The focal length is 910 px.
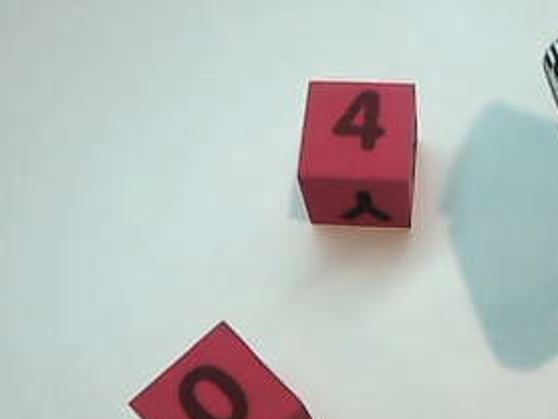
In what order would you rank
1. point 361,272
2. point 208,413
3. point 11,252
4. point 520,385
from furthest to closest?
point 11,252 > point 361,272 > point 520,385 > point 208,413

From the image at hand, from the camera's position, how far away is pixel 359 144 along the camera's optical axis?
1.343 ft

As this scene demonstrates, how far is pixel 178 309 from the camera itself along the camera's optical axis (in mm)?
443

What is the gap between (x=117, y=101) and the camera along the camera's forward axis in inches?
19.68

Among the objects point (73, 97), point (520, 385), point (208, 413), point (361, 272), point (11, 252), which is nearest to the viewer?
point (208, 413)

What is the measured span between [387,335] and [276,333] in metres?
0.052

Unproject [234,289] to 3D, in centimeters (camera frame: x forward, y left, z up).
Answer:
(44.2, 2.1, -3.8)

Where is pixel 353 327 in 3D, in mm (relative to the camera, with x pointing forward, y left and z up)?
(424, -35, -55)

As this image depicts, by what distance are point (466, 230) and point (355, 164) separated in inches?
2.81

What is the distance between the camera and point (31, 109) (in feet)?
1.660

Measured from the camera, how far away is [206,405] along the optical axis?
36.8cm

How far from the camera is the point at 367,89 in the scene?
42.1 cm

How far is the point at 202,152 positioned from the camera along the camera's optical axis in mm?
479

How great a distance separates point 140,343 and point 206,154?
0.339 ft

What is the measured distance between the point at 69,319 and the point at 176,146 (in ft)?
0.336

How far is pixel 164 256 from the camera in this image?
45.6cm

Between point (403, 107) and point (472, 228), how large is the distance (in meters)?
0.070

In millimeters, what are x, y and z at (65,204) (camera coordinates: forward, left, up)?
(477, 106, 2)

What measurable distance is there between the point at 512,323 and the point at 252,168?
0.153 m

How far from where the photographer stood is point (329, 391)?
41.3cm

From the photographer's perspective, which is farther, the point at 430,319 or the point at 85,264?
the point at 85,264

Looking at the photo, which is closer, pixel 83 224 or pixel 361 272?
pixel 361 272
